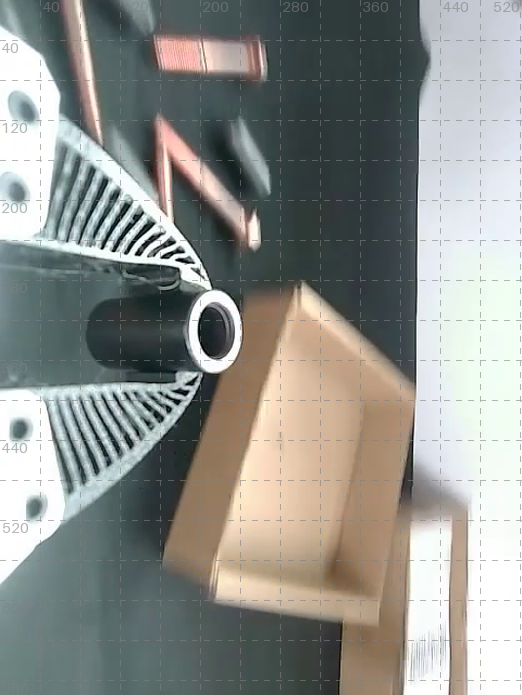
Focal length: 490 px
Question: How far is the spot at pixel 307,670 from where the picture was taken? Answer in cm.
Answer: About 32.2 centimeters

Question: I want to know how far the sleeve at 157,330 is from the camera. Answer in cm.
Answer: About 11.4 centimeters

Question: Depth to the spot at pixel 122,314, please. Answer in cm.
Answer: About 12.2 centimeters

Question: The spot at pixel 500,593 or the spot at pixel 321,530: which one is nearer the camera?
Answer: The spot at pixel 321,530

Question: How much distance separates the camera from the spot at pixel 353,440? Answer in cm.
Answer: About 36.5 centimeters

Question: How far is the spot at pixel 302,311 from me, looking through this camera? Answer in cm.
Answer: About 27.7 centimeters

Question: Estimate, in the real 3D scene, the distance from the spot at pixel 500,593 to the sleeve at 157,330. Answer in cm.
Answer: About 39.9 centimeters

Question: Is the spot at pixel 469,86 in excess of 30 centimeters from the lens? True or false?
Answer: True

